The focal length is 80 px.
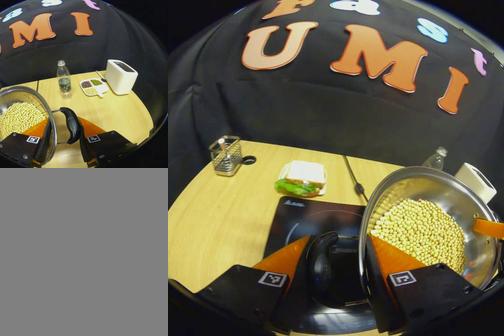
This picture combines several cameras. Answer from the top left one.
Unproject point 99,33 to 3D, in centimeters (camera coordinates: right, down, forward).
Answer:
(16.3, -44.9, 47.4)

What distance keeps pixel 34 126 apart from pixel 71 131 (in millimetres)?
61

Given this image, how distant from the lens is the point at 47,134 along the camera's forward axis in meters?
0.075

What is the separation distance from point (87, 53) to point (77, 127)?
553mm

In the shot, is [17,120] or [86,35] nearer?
[17,120]

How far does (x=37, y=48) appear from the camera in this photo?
40.1 centimetres

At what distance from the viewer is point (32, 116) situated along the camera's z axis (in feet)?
0.474

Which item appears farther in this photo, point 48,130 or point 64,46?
point 64,46

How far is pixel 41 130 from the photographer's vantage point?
78 millimetres

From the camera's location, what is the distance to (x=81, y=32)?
1.420 ft

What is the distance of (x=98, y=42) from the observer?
20.39 inches

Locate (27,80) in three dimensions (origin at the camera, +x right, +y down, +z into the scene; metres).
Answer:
(-0.464, -0.041, 0.497)

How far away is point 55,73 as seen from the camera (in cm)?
56.0

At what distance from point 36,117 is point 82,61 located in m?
0.524

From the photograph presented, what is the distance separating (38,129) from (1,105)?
0.690 ft

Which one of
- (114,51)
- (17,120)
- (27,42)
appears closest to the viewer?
(17,120)

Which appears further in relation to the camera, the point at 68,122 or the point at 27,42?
the point at 27,42

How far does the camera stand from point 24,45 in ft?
1.119

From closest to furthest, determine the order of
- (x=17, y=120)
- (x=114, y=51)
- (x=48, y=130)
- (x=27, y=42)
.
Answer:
(x=48, y=130)
(x=17, y=120)
(x=27, y=42)
(x=114, y=51)

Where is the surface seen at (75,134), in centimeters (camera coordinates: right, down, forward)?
(-0.6, 8.4, 8.9)

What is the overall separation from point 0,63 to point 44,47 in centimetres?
41.2

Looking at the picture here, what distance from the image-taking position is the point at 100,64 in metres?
0.628

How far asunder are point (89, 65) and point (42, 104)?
1.751 ft
